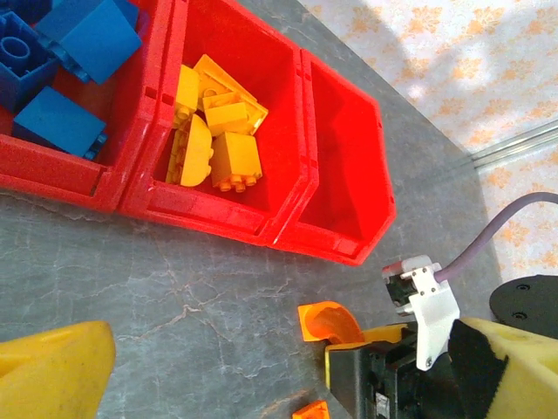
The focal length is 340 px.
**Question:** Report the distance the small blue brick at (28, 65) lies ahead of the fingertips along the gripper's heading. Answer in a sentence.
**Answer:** Moving straight along its axis, the tool tip reaches the level of the small blue brick at (28, 65) after 14.6 cm.

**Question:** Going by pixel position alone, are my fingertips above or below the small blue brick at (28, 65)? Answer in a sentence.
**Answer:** The fingertips appear below the small blue brick at (28, 65) in the shot.

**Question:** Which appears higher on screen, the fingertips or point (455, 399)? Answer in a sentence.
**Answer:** The fingertips are higher in the photo.

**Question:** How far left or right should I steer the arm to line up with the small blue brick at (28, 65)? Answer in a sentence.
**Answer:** Measured left/right from the fingertips, the small blue brick at (28, 65) sits 14.9 cm to the left.

